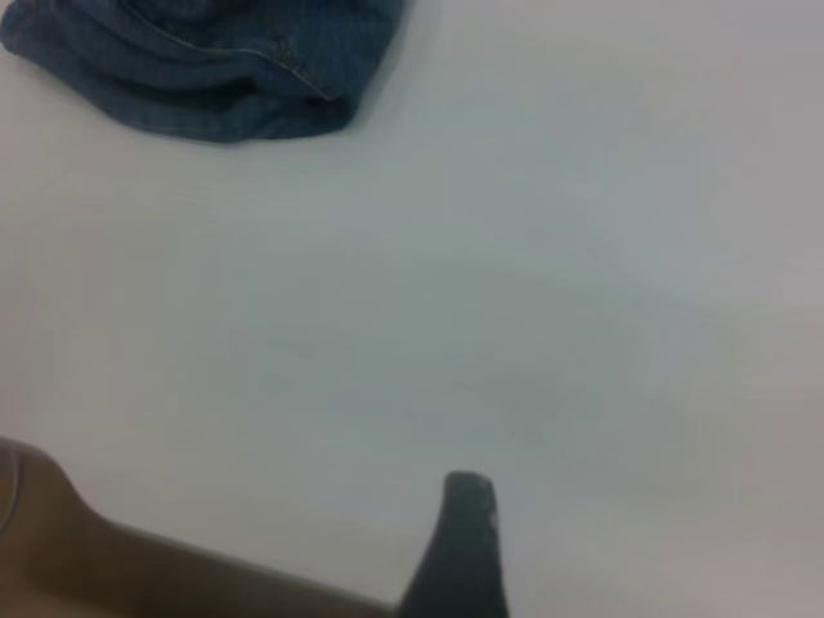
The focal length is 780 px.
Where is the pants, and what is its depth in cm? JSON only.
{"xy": [193, 65], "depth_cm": 50.0}
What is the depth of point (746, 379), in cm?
42.5
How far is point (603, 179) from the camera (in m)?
0.49
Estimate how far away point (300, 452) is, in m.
0.41
